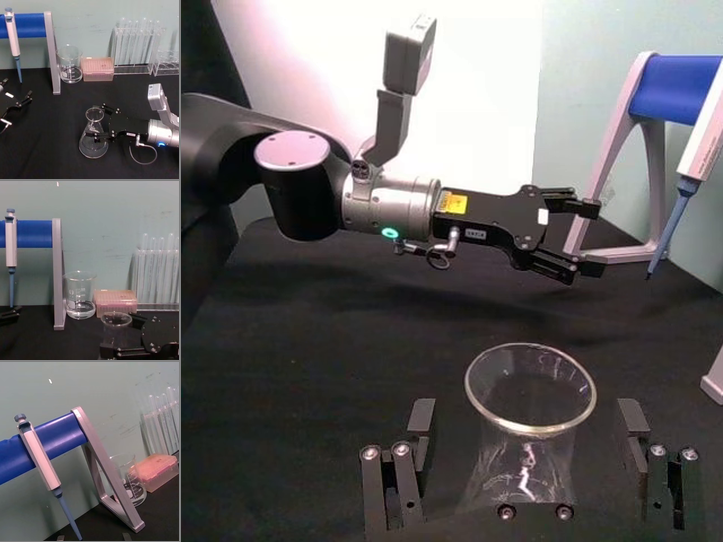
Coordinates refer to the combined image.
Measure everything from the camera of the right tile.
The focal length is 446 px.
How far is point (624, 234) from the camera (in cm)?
74.9
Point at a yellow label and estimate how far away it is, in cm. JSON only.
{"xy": [454, 203], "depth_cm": 38.0}
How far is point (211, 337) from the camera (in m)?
0.410
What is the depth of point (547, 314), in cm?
48.4
